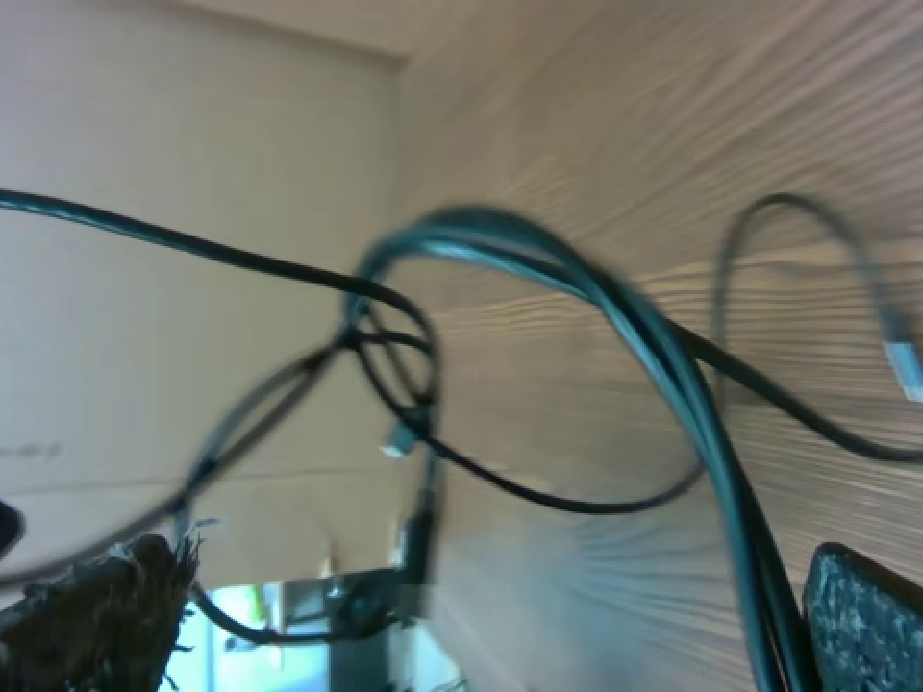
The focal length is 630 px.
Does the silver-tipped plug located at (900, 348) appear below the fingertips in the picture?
no
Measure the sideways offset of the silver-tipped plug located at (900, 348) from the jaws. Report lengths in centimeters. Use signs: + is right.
+17.0
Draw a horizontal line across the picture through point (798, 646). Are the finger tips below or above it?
above
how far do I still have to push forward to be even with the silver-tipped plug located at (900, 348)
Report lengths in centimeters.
17.2
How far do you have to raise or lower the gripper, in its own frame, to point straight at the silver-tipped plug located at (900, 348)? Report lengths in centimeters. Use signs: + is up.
-4.2
